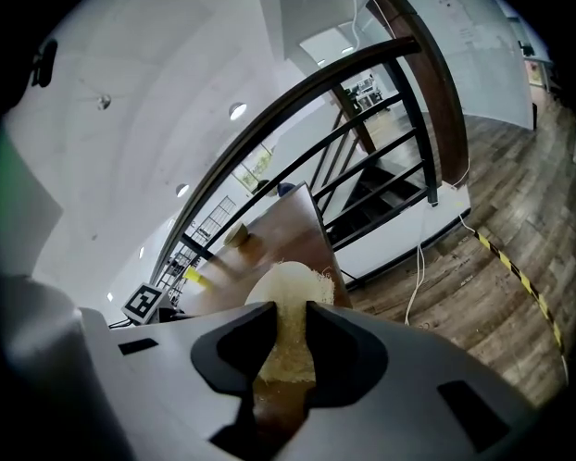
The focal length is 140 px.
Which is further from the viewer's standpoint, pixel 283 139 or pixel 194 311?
pixel 283 139

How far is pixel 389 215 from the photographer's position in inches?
30.08

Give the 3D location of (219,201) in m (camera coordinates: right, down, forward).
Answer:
(-2.898, -1.227, 5.510)

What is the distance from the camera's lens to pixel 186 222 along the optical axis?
0.708m

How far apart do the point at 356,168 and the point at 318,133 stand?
1594 mm

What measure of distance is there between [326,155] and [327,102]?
79.2 cm

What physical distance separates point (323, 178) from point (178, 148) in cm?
447.4

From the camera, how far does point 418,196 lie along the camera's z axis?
0.674 meters

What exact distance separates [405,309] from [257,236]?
34.08 inches

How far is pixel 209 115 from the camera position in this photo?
320.1cm

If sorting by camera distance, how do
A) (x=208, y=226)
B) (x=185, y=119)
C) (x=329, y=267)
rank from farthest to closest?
(x=208, y=226) → (x=185, y=119) → (x=329, y=267)

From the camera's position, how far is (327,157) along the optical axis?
1.930 meters

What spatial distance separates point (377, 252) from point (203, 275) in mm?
1077

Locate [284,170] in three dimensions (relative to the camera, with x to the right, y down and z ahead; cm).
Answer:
(-1.5, -26.1, 58.6)

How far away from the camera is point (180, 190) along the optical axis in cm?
384.1

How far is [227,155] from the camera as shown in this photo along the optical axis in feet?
1.727

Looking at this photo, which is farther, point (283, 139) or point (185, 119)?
point (185, 119)

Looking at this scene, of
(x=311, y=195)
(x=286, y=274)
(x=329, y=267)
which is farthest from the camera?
(x=311, y=195)

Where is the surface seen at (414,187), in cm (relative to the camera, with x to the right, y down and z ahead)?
(122.5, -42.3, 105.2)

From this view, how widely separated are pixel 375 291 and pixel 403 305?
0.654 feet

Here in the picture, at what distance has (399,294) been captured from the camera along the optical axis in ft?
2.136

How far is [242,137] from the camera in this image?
48.9 centimetres

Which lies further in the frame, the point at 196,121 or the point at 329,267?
the point at 196,121
